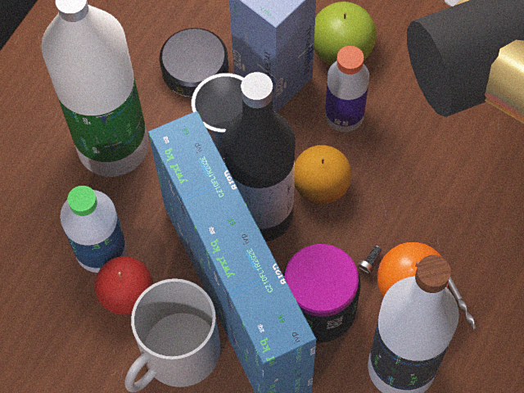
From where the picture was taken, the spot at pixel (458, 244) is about 1.36 m away.
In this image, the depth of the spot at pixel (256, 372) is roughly 1.19 m.
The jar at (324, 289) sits 1.23 m from the camera.
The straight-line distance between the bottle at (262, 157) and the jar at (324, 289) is 0.16 m.
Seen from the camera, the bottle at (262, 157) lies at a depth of 1.18 m.
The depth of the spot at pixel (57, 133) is 1.43 m.
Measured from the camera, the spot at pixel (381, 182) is 1.40 m away.
